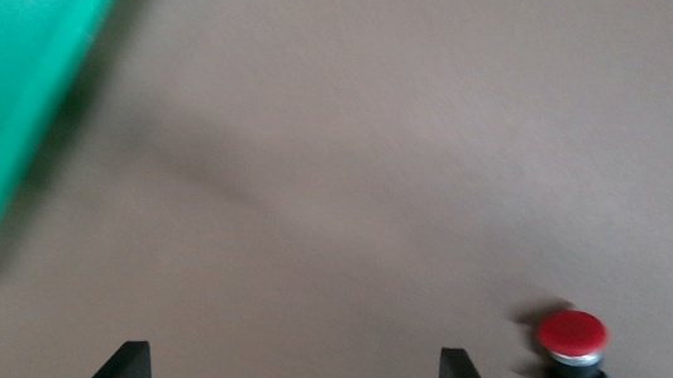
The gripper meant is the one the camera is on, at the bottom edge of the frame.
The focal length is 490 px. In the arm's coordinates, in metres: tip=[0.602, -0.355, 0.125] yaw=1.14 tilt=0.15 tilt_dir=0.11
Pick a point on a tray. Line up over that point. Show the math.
Tray: pixel (6, 70)
Where the gripper would land: (291, 247)
Error right in the picture ~ -0.146 m
Error up in the picture ~ 0.106 m
Picture right, in the arm's axes = (cos(yaw), sin(yaw)) = (cos(1.14), sin(1.14)) = (0.418, 0.909)
Picture up, in the arm's axes = (-sin(yaw), cos(yaw)) = (-0.909, 0.418)
Move = error right * picture right + error up * picture up = -0.146 * (0.418, 0.909) + 0.106 * (-0.909, 0.418) = (-0.157, -0.088) m
New position = tip + move = (0.602, -0.355) + (-0.157, -0.088) = (0.445, -0.443) m
Distance to move = sqrt((-0.157)**2 + (-0.088)**2) = 0.180 m
Lined up to begin with (within 0.02 m)? 0.180 >= 0.02, so no
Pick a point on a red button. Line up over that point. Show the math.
Red button: pixel (574, 368)
Where the gripper would land: (291, 247)
Error right in the picture ~ 0.167 m
Error up in the picture ~ -0.077 m
Picture right, in the arm's axes = (cos(yaw), sin(yaw)) = (cos(1.14), sin(1.14)) = (0.418, 0.909)
Picture up, in the arm's axes = (-sin(yaw), cos(yaw)) = (-0.909, 0.418)
Move = error right * picture right + error up * picture up = 0.167 * (0.418, 0.909) + (-0.077) * (-0.909, 0.418) = (0.140, 0.120) m
New position = tip + move = (0.602, -0.355) + (0.140, 0.120) = (0.742, -0.235) m
Distance to move = sqrt(0.140**2 + 0.120**2) = 0.184 m
Lined up to begin with (within 0.02 m)? 0.184 >= 0.02, so no
